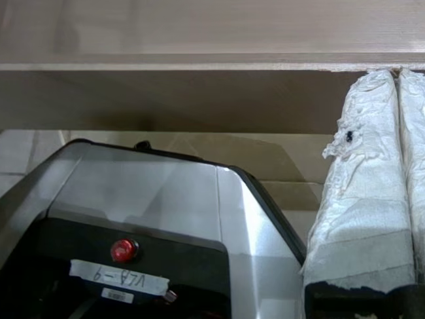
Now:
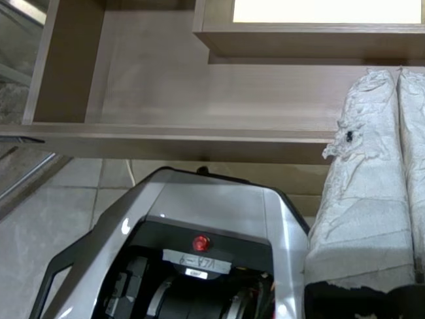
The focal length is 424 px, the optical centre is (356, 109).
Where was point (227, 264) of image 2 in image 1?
[162, 282]
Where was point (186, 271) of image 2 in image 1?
[103, 292]
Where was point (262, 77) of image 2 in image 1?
[219, 7]
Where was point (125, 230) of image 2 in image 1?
[16, 231]
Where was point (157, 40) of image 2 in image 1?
out of view
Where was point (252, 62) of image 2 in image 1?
out of view
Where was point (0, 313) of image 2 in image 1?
out of view
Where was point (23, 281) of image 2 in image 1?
out of view
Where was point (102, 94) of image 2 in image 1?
out of view
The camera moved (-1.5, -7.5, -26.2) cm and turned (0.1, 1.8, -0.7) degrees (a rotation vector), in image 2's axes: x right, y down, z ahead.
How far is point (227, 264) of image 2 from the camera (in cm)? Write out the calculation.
Match in image 1: (162, 282)
Lens distortion: small
Without the rotation = (162, 282) rotated by (-0.1, -1.8, 0.7) degrees = (143, 283)
Parallax in x = 143 - 227 = -84 px
Pixels from centre = 143 - 356 = -213 px
Depth = (focal length · move right - pixels from centre · move ahead) / parallax = (424 · (-1.5) - (-213) · (-26.2)) / (-84) = (-636 - 5580.6) / (-84) = -6216.6 / (-84) = 74.0 cm
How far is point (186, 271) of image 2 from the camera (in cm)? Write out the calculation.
Match in image 1: (103, 292)
Lens distortion: small
Without the rotation = (103, 292) rotated by (-0.1, -1.8, 0.7) degrees = (82, 293)
Parallax in x = 82 - 186 = -104 px
Pixels from centre = 82 - 356 = -274 px
Depth = (focal length · move right - pixels from centre · move ahead) / parallax = (424 · (-1.5) - (-274) · (-26.2)) / (-104) = (-636 - 7178.8) / (-104) = -7814.8 / (-104) = 75.1 cm
